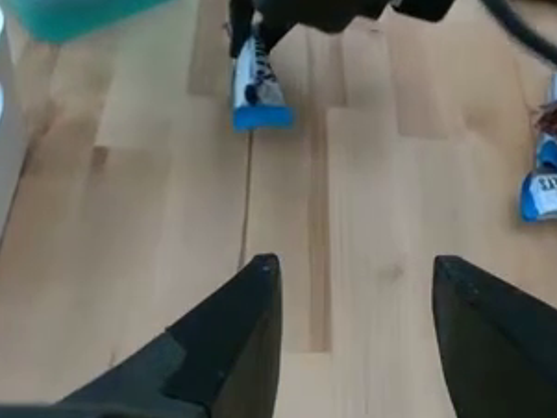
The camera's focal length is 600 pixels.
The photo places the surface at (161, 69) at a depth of 37.2 cm.
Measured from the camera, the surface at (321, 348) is 28.5 cm away.
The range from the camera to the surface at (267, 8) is 25.4 cm.
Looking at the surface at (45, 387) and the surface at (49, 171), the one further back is the surface at (49, 171).
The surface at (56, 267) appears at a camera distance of 29.6 cm.
